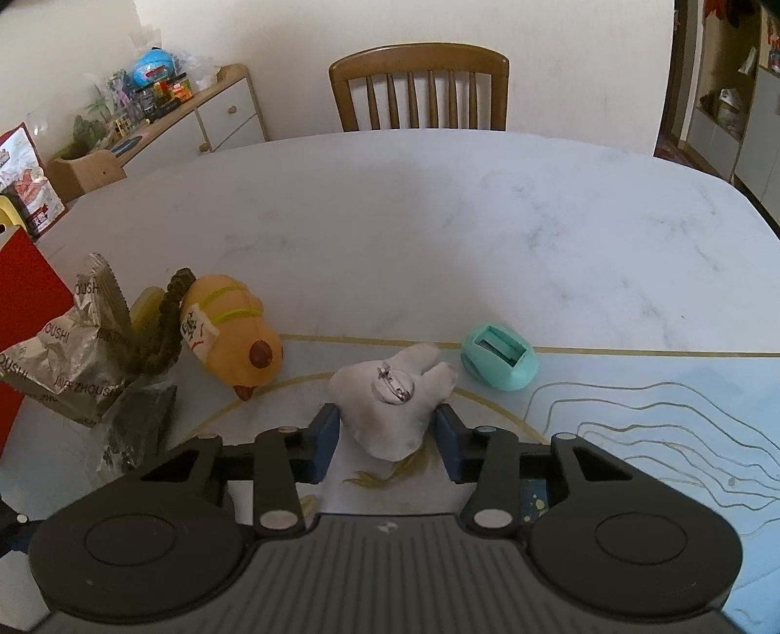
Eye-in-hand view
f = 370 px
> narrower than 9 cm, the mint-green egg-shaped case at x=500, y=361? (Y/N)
Y
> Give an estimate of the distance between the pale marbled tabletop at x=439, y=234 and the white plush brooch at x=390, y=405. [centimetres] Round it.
roughly 16 cm
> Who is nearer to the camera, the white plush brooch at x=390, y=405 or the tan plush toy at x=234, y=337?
The white plush brooch is nearer the lens.
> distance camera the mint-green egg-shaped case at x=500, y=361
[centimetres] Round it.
Close to 16 cm.
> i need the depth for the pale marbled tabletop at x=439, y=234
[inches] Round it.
10 in from the camera.
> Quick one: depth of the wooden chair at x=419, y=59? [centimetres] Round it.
Around 71 cm.
